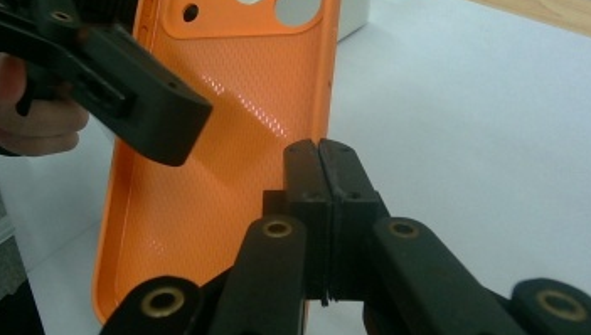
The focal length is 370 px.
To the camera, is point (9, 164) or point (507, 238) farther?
point (9, 164)

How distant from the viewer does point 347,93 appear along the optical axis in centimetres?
34.5

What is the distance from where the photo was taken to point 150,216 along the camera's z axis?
0.423 ft

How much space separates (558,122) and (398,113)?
0.121 metres

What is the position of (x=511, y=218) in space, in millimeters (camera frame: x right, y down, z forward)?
(144, 34, 251)

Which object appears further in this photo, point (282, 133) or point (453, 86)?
point (453, 86)

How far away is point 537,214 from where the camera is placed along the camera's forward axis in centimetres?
25.0

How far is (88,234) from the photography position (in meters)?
0.292

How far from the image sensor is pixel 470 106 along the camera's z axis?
0.313 metres

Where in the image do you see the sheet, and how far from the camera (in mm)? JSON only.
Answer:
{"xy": [499, 118], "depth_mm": 301}

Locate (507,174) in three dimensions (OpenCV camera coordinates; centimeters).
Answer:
(15.4, 0.5, 27.1)

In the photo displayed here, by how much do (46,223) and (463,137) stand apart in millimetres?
354

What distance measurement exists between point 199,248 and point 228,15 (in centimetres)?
8.2

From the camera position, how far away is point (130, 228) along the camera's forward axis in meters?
0.132

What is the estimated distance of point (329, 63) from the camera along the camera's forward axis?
10.2 centimetres

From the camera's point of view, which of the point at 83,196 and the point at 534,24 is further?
the point at 534,24

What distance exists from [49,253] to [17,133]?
141mm

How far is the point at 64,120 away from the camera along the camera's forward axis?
194 mm
